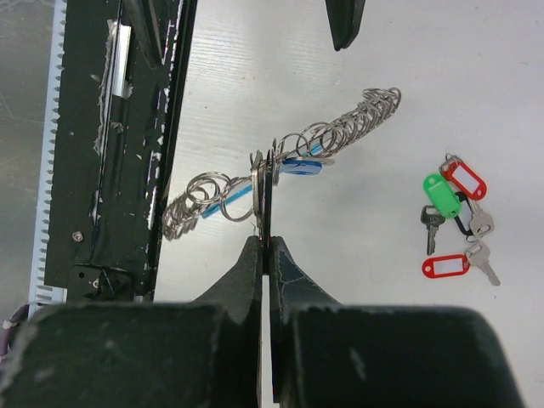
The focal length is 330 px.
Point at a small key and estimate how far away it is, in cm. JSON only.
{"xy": [431, 217], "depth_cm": 33.9}
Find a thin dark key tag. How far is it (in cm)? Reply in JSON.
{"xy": [463, 218], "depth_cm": 33.9}
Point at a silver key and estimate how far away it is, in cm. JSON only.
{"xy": [478, 252], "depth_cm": 34.2}
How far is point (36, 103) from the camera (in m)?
0.341
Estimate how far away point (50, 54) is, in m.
0.334
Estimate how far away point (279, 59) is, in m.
0.329
